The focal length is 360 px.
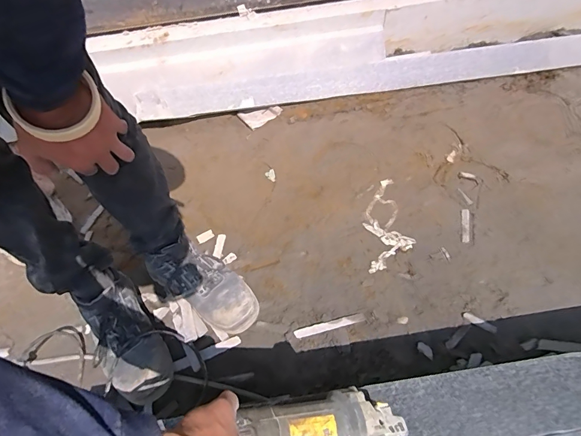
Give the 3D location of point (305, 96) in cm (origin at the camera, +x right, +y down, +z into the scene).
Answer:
(4.7, -37.7, 112.5)

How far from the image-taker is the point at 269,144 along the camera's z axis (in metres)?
1.081

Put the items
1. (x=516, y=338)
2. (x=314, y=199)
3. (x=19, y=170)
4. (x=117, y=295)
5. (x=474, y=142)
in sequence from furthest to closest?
(x=474, y=142) → (x=314, y=199) → (x=516, y=338) → (x=117, y=295) → (x=19, y=170)

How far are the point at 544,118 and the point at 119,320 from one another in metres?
1.274

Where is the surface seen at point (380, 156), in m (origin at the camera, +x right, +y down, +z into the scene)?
(0.251, -0.173, 1.018)

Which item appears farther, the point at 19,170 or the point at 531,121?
the point at 531,121

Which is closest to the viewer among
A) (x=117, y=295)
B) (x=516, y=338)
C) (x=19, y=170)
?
(x=19, y=170)

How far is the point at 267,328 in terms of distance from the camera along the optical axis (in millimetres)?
775

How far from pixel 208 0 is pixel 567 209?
1.117 m

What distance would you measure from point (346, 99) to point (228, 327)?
2.553 feet

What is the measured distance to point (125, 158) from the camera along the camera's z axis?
0.488 metres

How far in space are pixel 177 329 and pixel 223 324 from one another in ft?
0.374

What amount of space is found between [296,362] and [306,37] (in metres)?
0.917

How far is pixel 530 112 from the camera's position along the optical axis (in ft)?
3.703

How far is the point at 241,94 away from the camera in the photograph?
1.108m

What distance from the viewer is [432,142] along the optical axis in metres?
1.073

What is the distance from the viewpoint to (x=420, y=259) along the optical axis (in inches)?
33.54

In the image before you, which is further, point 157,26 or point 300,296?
point 157,26

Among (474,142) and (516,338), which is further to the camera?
(474,142)

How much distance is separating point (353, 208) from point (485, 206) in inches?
13.13

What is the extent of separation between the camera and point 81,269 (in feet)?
2.125

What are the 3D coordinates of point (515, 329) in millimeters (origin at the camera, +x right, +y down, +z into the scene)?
(479, 236, 774)

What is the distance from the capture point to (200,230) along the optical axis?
3.103ft
